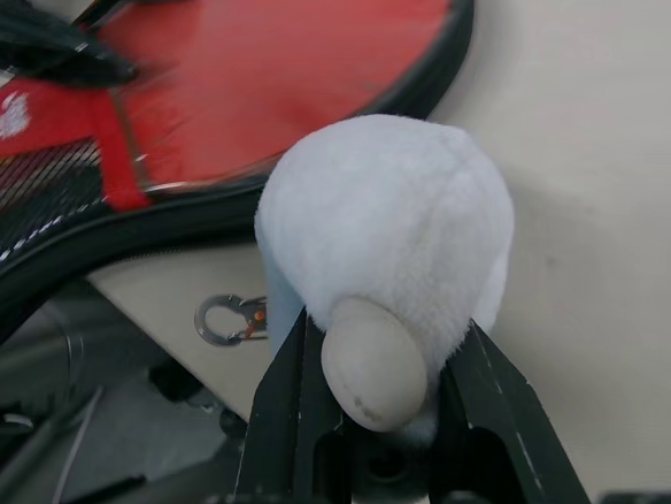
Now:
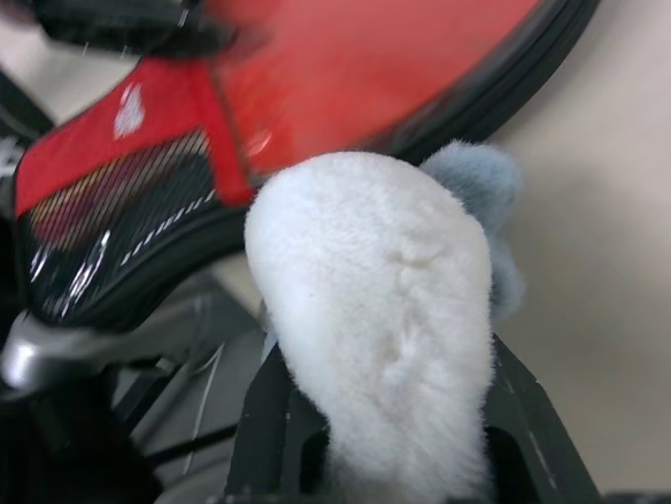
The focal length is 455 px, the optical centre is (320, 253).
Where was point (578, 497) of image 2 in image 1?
on the gripper
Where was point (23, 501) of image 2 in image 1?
out of view
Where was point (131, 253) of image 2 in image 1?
out of view
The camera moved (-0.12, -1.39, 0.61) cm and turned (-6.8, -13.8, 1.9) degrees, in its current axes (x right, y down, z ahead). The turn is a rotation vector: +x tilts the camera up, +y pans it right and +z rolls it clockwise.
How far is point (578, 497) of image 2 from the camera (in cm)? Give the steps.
In image 1: it moves with the camera, so can't triangulate
Depth ~ 5.5 cm
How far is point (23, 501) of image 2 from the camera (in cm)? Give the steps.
In image 1: out of view, so can't triangulate
Depth ~ 25.4 cm
